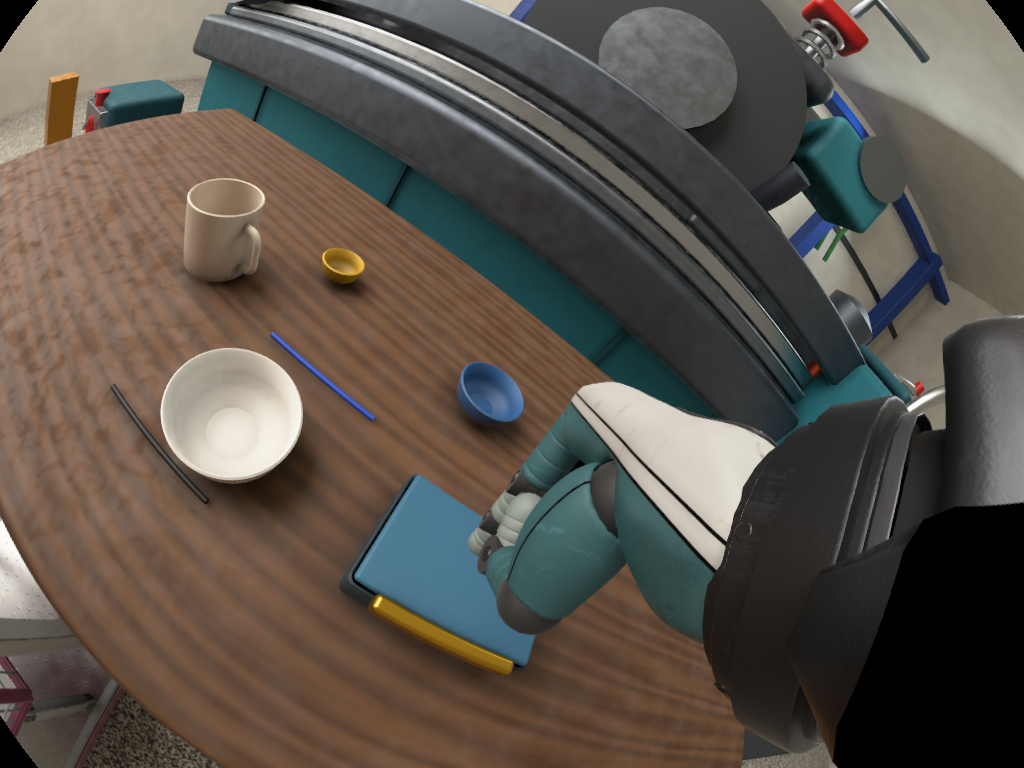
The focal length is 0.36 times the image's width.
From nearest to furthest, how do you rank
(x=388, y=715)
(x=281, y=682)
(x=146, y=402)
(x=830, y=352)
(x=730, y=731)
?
(x=281, y=682) < (x=388, y=715) < (x=146, y=402) < (x=730, y=731) < (x=830, y=352)

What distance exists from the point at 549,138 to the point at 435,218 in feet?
1.47

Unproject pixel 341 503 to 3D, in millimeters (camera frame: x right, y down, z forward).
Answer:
(-169, 118, 324)

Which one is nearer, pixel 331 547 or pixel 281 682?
pixel 281 682

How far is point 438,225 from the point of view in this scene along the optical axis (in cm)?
111.9

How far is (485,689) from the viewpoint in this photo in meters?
0.27

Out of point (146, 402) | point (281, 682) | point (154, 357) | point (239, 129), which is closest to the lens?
point (281, 682)

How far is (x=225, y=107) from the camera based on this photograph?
986 millimetres

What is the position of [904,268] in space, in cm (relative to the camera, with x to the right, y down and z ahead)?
(577.7, -170.0, 297.0)

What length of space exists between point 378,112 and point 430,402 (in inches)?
38.33

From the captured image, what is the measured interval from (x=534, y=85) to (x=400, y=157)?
0.45m

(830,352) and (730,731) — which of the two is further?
(830,352)

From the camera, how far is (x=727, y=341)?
3.152ft

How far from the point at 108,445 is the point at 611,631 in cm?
61.0

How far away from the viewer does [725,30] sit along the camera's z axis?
69.6 centimetres

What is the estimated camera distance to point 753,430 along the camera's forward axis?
0.07m

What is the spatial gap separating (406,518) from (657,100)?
134.5cm

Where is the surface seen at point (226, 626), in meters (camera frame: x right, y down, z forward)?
(-0.230, 0.196, 0.186)

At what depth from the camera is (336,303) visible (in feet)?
1.59

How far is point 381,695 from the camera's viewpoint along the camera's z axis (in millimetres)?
222

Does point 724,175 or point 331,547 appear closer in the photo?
point 331,547

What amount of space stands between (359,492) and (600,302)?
86.6 centimetres

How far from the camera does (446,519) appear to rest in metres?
0.32
